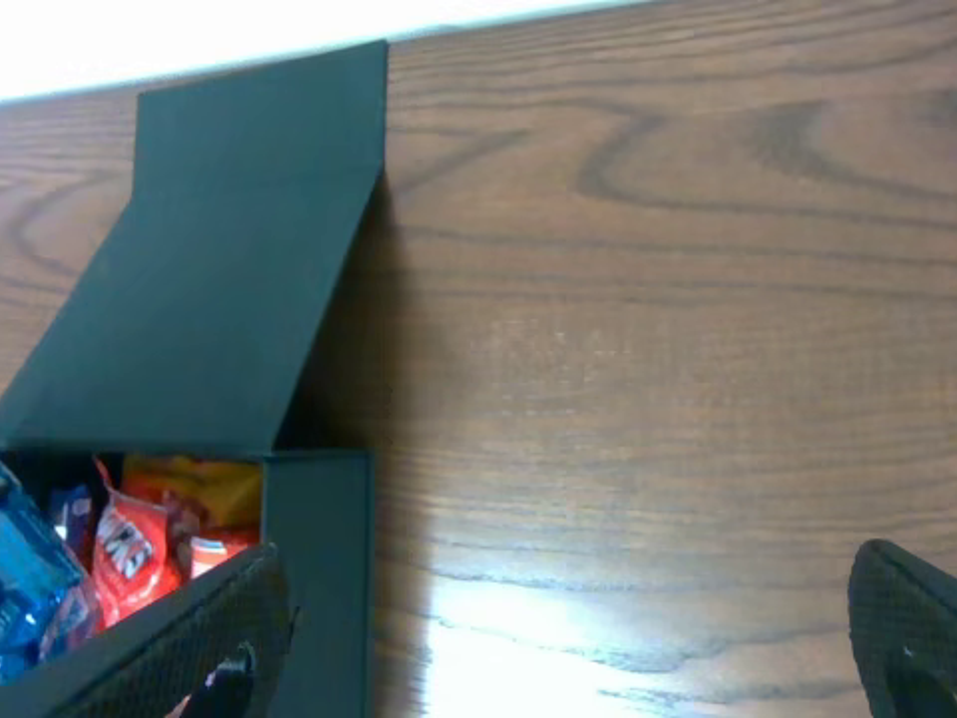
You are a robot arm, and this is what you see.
The lid seen at 164,361 — depth (inches)?
Answer:
13.3
You're trying to reach the lid seen at 164,361. Move left or right?
Answer:
left
